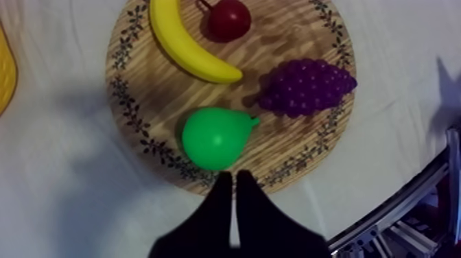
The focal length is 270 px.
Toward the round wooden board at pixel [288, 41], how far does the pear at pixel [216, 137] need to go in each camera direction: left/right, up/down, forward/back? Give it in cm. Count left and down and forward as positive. [-9.3, -12.8, 6.0]
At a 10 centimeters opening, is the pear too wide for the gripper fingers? No.
